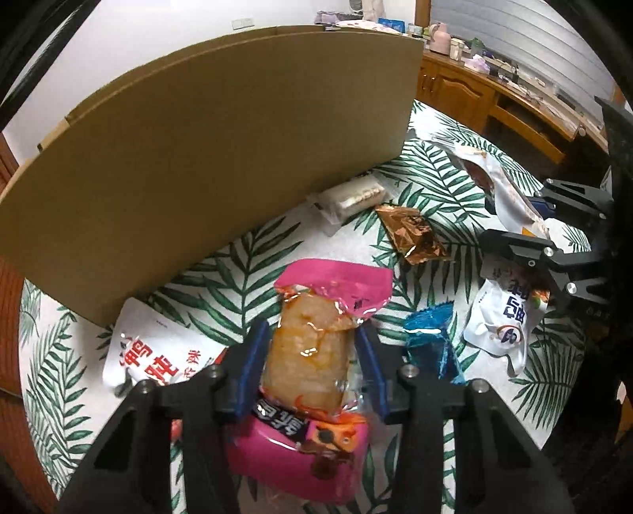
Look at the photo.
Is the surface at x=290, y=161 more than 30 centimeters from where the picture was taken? No.
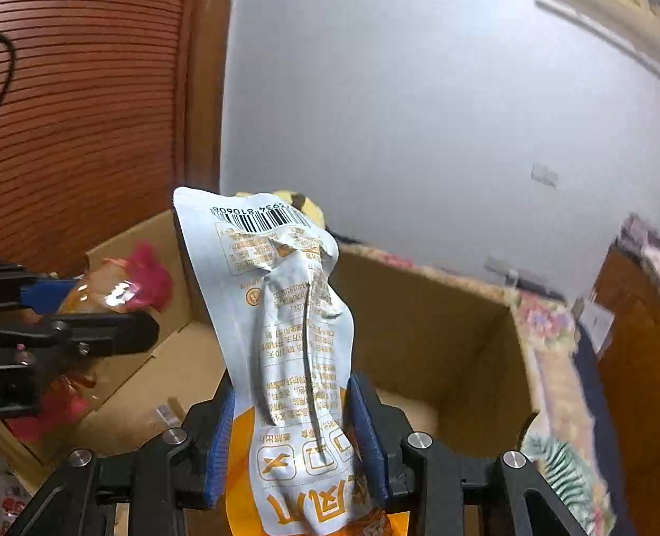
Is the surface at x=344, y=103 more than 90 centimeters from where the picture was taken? Yes.
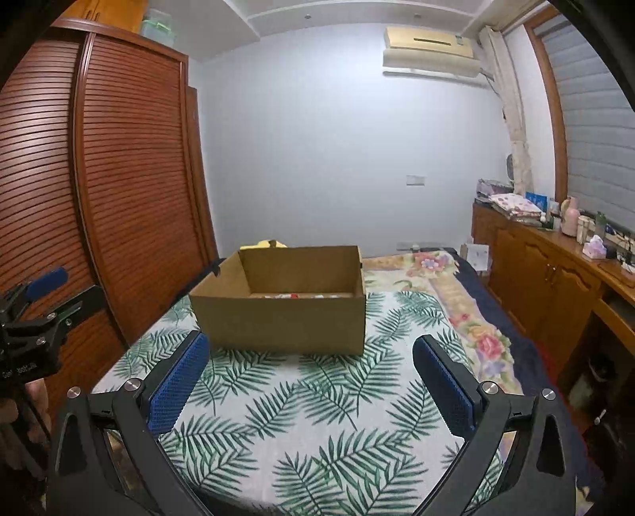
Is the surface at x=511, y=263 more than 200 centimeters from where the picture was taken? No.
